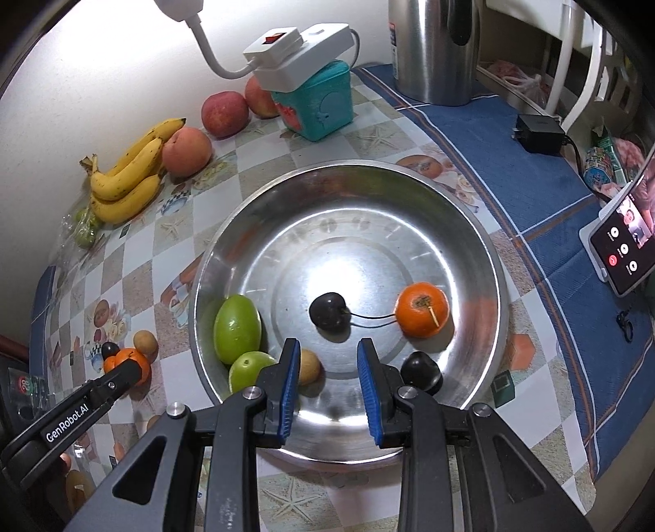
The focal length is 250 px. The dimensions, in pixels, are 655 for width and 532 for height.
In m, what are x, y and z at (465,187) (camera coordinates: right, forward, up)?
(0.134, 0.204, 0.091)

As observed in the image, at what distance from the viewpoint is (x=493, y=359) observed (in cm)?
12.4

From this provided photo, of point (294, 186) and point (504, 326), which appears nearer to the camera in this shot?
point (504, 326)

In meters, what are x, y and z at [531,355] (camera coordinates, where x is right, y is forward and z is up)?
(0.162, 0.143, -0.059)

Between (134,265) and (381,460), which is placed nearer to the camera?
(381,460)

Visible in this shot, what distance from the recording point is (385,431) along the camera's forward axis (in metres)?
0.066

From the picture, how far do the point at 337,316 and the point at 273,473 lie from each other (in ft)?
0.452

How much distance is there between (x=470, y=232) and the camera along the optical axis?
16.0cm

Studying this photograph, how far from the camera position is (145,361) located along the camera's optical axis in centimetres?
19.4

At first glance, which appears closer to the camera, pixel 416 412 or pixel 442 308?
pixel 416 412

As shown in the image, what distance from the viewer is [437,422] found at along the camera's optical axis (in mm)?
62

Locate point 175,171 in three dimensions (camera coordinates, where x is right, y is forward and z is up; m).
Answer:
(-0.201, 0.268, 0.148)

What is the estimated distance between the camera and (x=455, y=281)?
17.4 centimetres

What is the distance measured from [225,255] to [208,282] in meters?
0.027

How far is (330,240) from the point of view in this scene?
0.697 ft

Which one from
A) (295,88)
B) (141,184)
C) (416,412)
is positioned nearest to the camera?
(416,412)

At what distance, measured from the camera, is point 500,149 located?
217 mm

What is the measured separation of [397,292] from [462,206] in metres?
0.085

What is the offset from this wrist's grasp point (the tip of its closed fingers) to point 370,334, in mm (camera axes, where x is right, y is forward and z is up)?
(31, 50, -2)

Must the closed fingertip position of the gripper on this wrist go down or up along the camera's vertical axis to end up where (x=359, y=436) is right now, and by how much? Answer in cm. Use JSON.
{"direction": "down", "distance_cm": 6.8}

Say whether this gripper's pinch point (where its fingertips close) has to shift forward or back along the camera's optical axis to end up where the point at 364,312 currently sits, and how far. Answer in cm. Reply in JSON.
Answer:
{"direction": "forward", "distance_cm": 5.7}

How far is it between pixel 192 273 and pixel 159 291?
51 mm

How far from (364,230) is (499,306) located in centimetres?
12.5

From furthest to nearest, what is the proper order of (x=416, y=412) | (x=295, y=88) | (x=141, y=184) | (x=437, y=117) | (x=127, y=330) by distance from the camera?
(x=141, y=184) → (x=437, y=117) → (x=127, y=330) → (x=295, y=88) → (x=416, y=412)

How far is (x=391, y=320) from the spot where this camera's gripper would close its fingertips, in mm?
69

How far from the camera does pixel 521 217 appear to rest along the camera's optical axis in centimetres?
18.4
